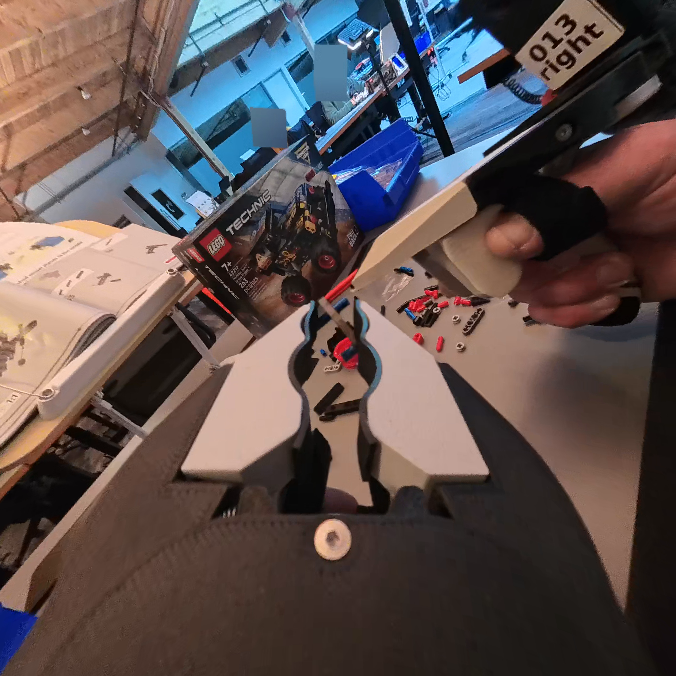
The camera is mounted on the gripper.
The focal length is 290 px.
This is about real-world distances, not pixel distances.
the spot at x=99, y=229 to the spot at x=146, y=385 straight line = 3.6ft
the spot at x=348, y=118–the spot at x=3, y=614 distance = 9.7ft
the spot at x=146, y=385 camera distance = 4.3ft
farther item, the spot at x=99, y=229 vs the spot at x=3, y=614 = the spot at x=99, y=229
